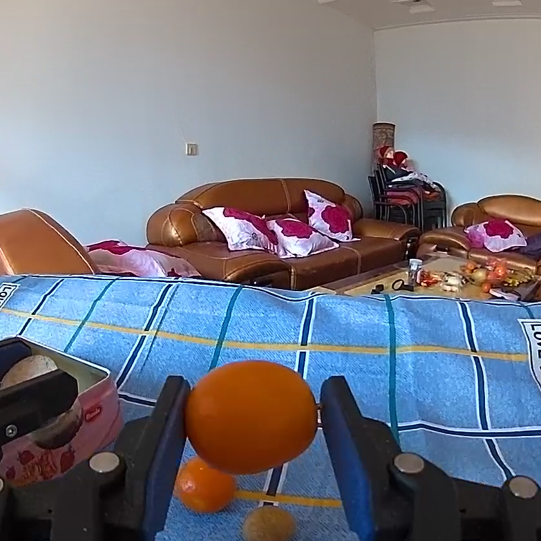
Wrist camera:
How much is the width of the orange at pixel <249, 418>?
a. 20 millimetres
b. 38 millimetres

b

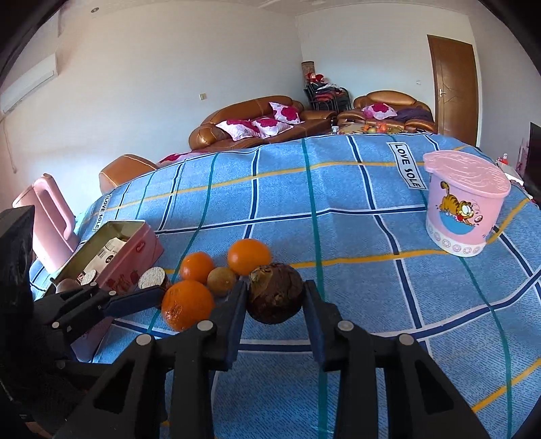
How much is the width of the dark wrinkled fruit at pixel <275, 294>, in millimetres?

30 millimetres

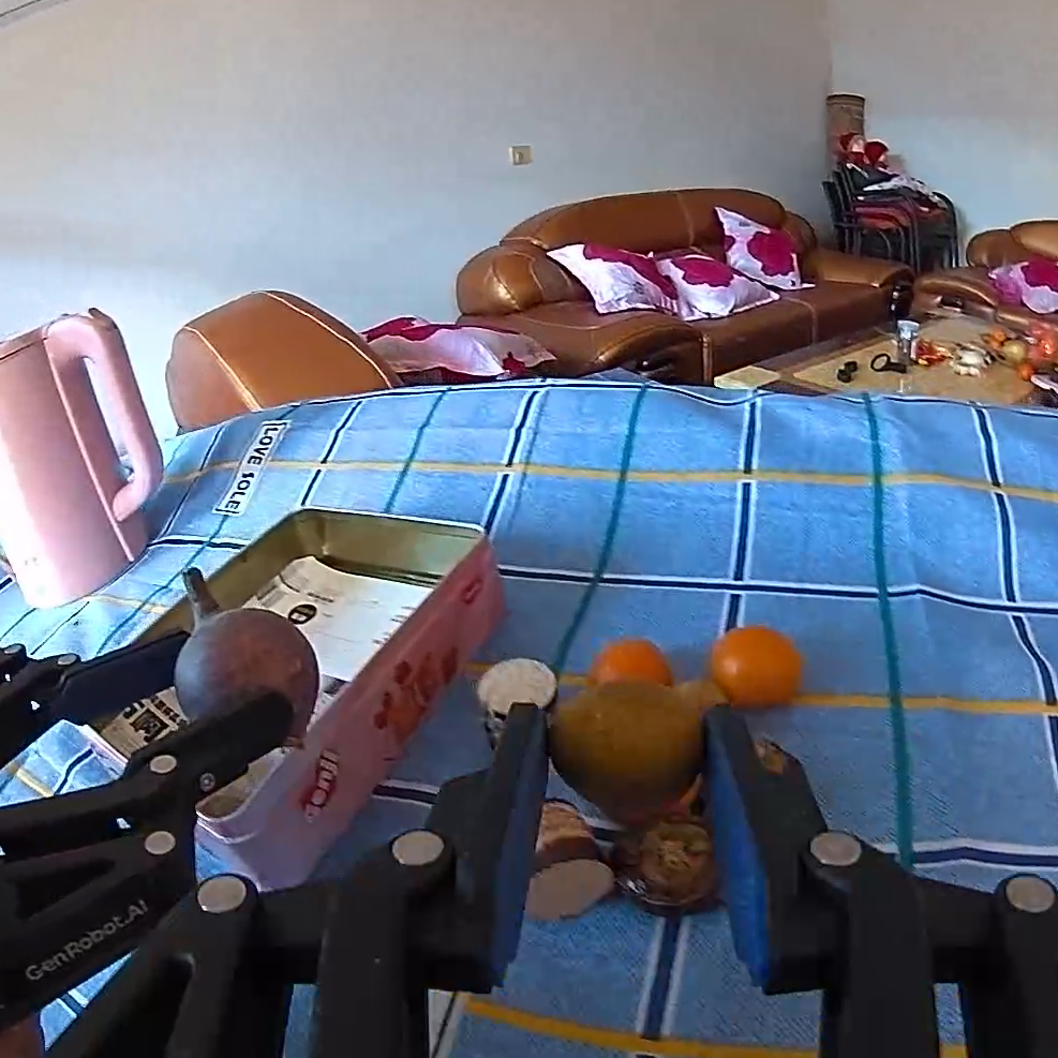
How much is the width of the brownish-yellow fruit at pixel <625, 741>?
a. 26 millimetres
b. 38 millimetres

a

